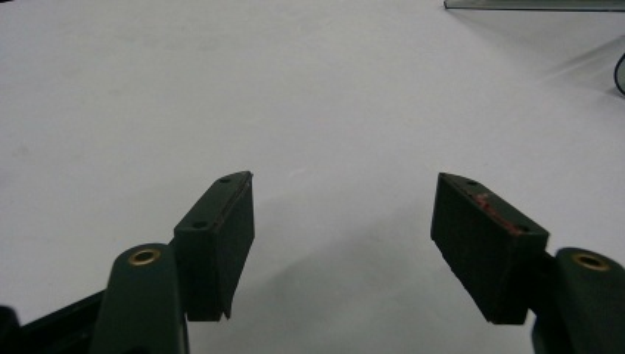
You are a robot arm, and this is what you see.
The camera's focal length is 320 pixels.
Which is further off, pixel [218, 227] or pixel [298, 205]?
pixel [298, 205]

What's the camera's distance to pixel [541, 44]? Answer in millimeters.
212 millimetres

Taking depth into account, what's the distance between pixel [298, 205] and pixel [218, 227]? Answer in millimeters.
68 millimetres

Check if pixel [605, 40] is closer to camera than pixel [311, 241].
no

Estimate the distance between the camera and pixel [44, 129]. Answer in millimeters.
172 millimetres

Along the viewing direction, how far away is pixel [404, 286]? Answer in millimeters.
112 millimetres

